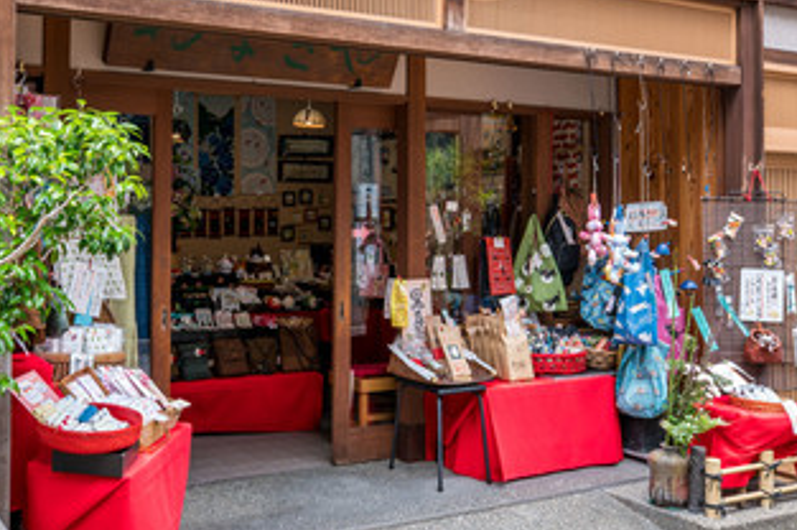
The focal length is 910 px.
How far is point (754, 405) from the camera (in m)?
5.922
